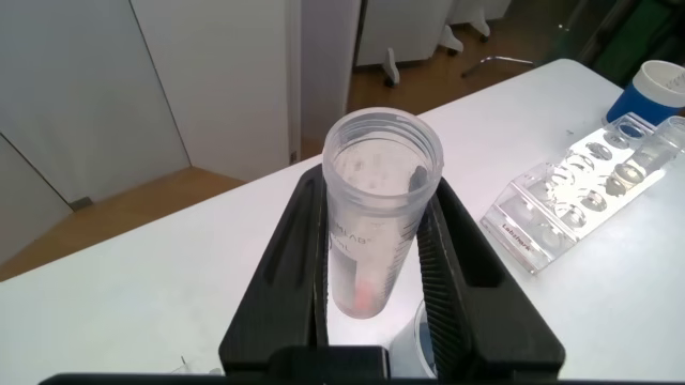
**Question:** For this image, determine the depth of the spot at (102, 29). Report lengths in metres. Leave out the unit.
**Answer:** 0.823

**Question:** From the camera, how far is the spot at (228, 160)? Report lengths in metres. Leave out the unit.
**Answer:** 1.201

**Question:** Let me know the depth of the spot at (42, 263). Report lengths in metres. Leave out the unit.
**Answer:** 1.035

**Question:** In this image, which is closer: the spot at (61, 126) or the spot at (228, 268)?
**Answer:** spot at (228, 268)

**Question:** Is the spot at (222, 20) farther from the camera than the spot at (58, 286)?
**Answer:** yep

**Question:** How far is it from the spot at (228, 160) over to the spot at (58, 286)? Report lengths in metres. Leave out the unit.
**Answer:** 0.920

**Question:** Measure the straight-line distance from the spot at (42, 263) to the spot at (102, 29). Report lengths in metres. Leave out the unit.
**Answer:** 0.722

